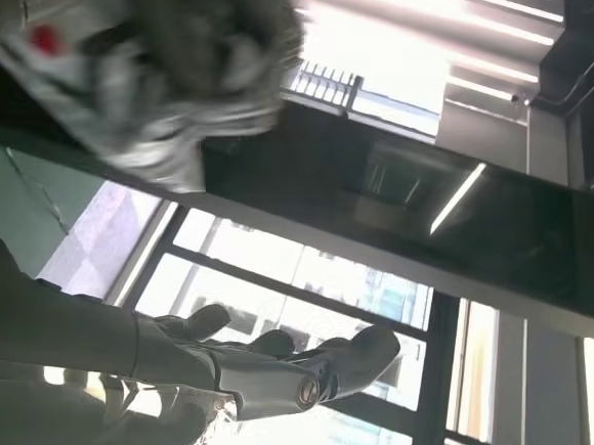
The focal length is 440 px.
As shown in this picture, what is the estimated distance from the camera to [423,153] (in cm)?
45.8

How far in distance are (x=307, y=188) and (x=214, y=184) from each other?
0.287 ft

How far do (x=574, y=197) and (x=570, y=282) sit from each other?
0.098 m

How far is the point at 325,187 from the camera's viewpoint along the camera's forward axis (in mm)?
423

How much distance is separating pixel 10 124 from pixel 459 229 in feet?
1.458

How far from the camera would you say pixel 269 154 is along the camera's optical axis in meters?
0.435

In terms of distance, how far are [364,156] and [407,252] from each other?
108 mm

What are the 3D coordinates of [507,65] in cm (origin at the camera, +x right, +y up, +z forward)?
(170.7, 127.3, 365.3)

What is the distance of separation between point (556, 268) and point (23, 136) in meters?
0.521

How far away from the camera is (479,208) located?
0.433m

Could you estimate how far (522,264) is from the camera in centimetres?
40.9

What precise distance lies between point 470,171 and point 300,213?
0.605ft

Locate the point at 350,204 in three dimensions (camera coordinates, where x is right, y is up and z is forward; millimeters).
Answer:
(50, 17, 418)

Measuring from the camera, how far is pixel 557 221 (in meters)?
0.436

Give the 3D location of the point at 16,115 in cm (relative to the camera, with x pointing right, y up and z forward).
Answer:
(-27.8, 10.7, 42.5)

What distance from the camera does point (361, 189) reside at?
0.427 metres

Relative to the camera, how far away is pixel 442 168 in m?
0.452

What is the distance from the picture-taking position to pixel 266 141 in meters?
0.442
